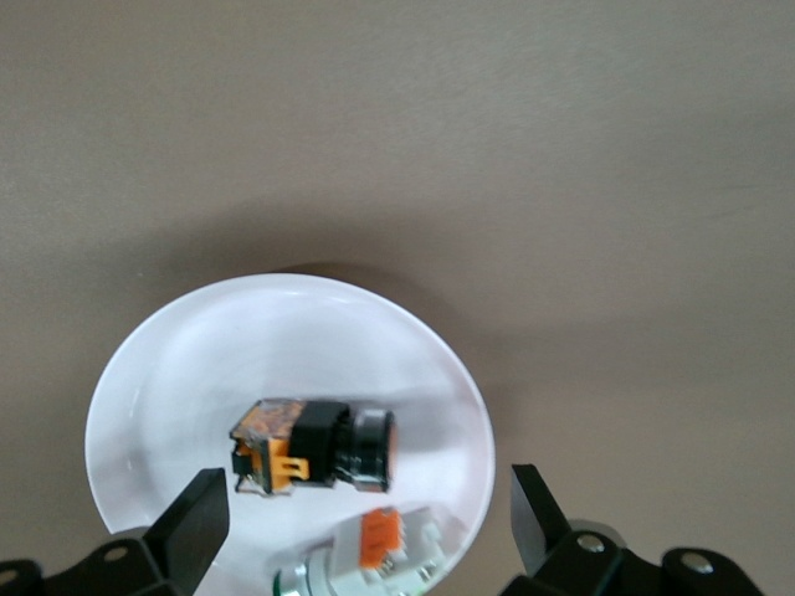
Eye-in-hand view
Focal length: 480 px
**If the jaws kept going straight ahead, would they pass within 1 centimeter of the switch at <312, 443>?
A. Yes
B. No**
B

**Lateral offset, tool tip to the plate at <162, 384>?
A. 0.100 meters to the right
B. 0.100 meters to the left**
B

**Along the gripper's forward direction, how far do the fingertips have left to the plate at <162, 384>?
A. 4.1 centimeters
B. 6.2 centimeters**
B

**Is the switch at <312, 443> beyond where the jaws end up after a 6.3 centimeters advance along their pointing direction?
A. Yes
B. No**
B

